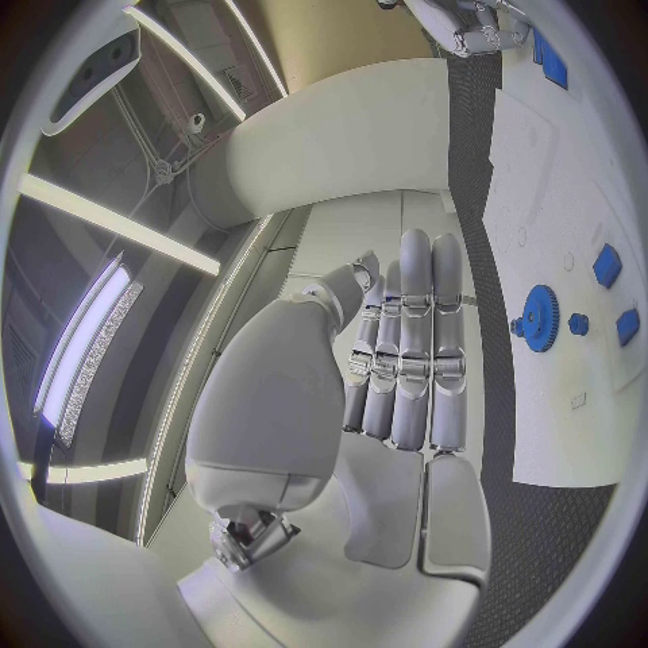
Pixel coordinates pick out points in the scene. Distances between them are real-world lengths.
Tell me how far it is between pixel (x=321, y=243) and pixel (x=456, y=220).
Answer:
Close to 1.07m.
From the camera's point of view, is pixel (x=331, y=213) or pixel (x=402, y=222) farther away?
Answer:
Pixel (x=331, y=213) is further.
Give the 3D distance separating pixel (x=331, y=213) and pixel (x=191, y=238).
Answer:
The distance is about 1.39m.
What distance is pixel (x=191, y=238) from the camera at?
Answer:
Maybe 1.45m.
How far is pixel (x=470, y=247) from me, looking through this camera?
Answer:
Somewhere near 0.38m.
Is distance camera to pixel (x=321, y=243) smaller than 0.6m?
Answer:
No
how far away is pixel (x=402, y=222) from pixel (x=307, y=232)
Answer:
It's about 0.81m.
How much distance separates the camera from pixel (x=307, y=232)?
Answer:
1.54m from the camera.
